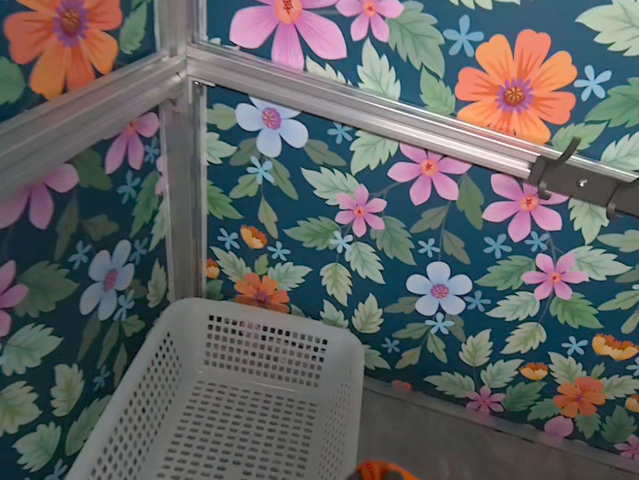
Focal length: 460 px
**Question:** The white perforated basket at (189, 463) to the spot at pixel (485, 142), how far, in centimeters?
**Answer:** 49.0 cm

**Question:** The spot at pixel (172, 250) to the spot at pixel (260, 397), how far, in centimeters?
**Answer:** 22.5 cm

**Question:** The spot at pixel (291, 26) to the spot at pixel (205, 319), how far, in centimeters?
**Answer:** 36.6 cm

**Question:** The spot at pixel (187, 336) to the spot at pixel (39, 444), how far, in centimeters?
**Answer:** 18.4 cm

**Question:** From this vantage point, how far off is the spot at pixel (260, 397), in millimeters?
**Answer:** 653 mm

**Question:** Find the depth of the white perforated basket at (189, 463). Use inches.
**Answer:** 22.7 in

